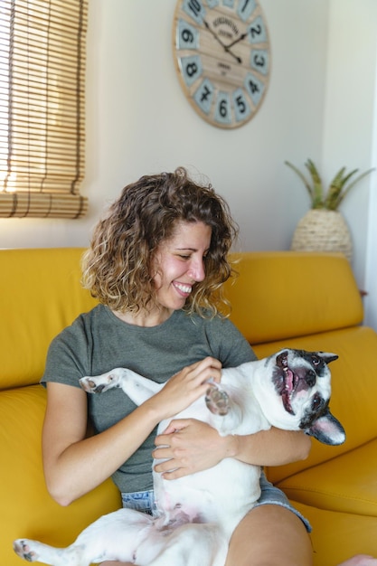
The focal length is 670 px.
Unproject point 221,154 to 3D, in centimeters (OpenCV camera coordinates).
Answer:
(14, -57, 298)

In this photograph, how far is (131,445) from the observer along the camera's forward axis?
1.33 m

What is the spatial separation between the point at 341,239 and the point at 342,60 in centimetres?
103

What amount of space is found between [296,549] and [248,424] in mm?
251

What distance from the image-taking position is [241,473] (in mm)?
1372

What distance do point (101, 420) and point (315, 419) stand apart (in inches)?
18.4

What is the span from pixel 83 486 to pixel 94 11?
5.56ft

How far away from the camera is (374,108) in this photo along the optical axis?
349cm

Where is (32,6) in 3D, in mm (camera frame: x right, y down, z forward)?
(-484, -855, 2074)

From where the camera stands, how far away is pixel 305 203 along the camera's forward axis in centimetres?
358

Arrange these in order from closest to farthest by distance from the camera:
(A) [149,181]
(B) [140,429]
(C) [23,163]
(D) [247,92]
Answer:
(B) [140,429]
(A) [149,181]
(C) [23,163]
(D) [247,92]

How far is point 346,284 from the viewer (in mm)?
2758

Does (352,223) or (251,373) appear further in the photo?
(352,223)

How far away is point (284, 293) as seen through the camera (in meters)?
2.42

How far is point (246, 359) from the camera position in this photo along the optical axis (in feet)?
5.23

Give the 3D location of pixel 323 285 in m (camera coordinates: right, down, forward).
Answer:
(0.53, 0.01, 2.61)

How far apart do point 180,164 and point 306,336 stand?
0.88 m

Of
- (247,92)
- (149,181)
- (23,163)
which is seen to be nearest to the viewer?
(149,181)

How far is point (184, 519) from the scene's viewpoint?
1.33 meters

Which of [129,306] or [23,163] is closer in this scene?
[129,306]

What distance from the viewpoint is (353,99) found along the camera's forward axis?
11.7 ft

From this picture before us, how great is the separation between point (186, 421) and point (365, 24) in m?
2.85
